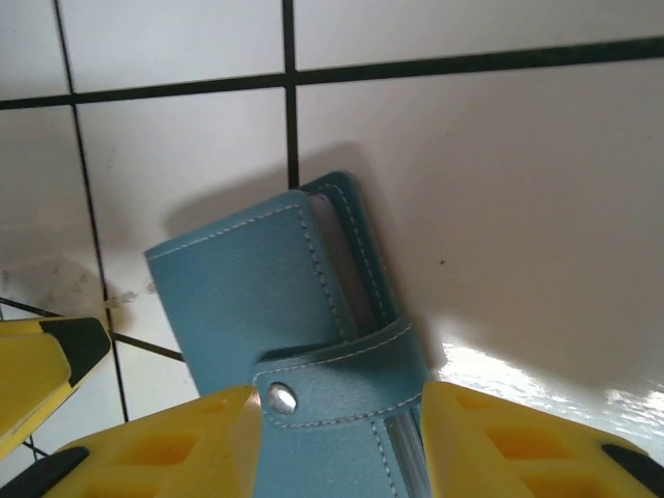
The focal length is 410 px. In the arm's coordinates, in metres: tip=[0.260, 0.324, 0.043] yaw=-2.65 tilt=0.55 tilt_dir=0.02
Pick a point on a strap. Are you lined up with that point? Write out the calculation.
Strap: pixel (369, 378)
Spot straight below the gripper: (358, 385)
Gap right in the picture ≈ 0.002 m
Gap up in the picture ≈ 0.001 m
Picture right, in the arm's axes = (cos(yaw), sin(yaw)) = (cos(-2.65), sin(-2.65)) = (-0.882, -0.472)
Picture up, in the arm's axes = (-sin(yaw), cos(yaw)) = (0.472, -0.882)
Move = gap right × picture right + gap up × picture up = 0.002 × (-0.882, -0.472) + 0.001 × (0.472, -0.882) = (-0.001, -0.002) m
Goal = tip + move = (0.260, 0.324) + (-0.001, -0.002) = (0.259, 0.322) m
Distance to move = √((-0.001)² + (-0.002)²) = 0.002 m
Lined up (within 0.02 m)? 0.002 < 0.02, so yes
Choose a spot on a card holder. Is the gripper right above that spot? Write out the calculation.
Card holder: pixel (280, 303)
Spot straight below the gripper: (358, 385)
Gap right in the picture ≈ -0.023 m
Gap up in the picture ≈ 0.017 m
Picture right, in the arm's axes = (cos(yaw), sin(yaw)) = (cos(-2.65), sin(-2.65)) = (-0.882, -0.472)
Picture up, in the arm's axes = (-sin(yaw), cos(yaw)) = (0.472, -0.882)
Move = gap right × picture right + gap up × picture up = -0.023 × (-0.882, -0.472) + 0.017 × (0.472, -0.882) = (0.028, -0.004) m
Goal = tip + move = (0.260, 0.324) + (0.028, -0.004) = (0.288, 0.320) m
Distance to move = √(0.028² + (-0.004)²) = 0.028 m
Lined up (within 0.02 m)? 0.028 ≥ 0.02, so no
